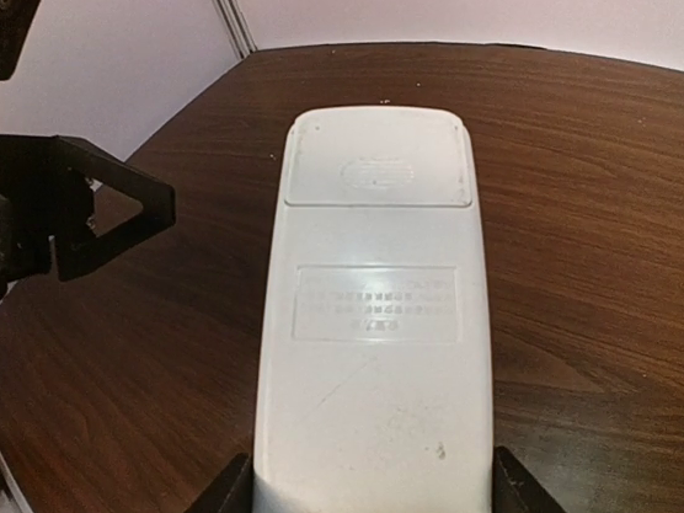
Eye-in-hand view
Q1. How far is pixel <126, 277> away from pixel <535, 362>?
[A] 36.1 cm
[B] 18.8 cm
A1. A

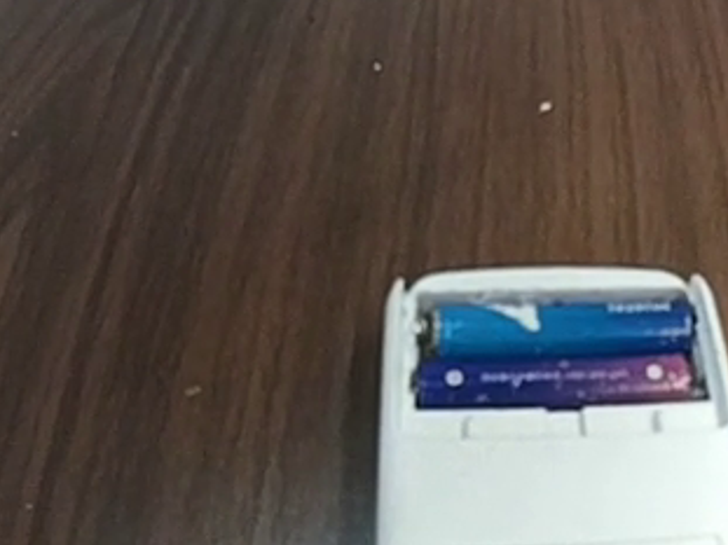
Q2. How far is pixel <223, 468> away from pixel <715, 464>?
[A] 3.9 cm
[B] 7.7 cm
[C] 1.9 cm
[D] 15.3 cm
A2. B

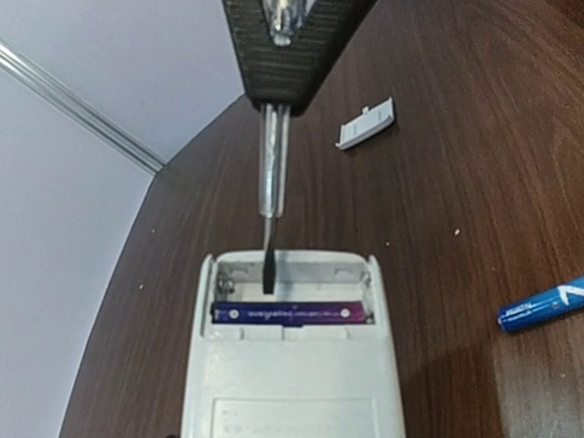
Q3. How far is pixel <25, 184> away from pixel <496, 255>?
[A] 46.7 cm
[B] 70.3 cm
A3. B

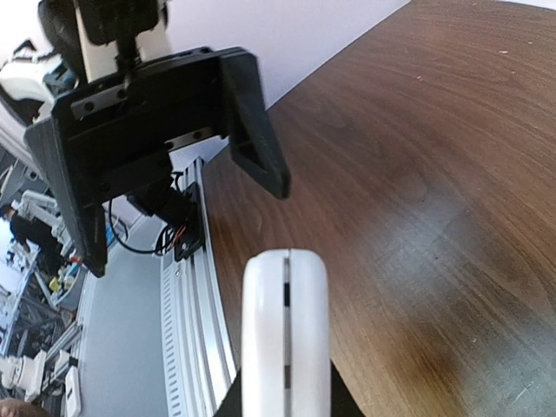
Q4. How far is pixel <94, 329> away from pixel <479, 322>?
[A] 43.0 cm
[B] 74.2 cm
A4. B

